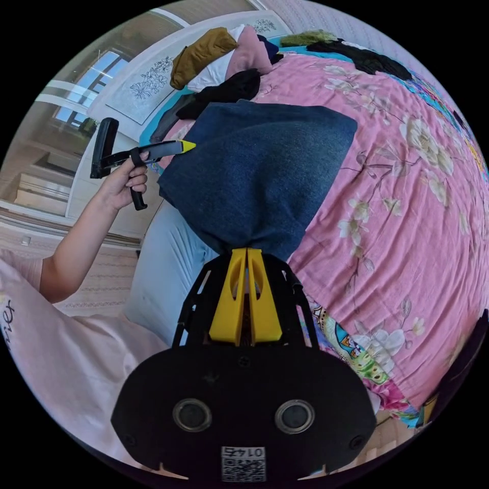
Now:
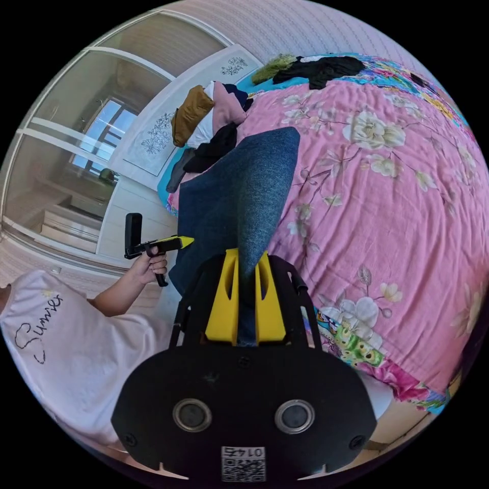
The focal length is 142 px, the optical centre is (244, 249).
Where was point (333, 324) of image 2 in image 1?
[358, 349]
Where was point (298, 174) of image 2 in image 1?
[352, 156]
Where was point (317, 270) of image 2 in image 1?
[363, 293]
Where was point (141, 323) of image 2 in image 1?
[110, 340]
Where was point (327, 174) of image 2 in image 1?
[388, 170]
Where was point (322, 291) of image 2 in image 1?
[362, 318]
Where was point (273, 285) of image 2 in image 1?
moved
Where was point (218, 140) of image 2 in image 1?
[233, 83]
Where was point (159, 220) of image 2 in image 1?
hidden
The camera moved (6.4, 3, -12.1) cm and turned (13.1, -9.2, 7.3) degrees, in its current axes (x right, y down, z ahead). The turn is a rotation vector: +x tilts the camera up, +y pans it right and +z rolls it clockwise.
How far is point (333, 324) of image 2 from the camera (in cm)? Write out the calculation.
In image 1: (358, 349)
Lens distortion: too large to triangulate
Depth by eye ≈ 19.9 cm
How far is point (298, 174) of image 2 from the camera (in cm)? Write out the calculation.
In image 1: (352, 156)
Lens distortion: too large to triangulate
Depth by eye ≈ 28.8 cm
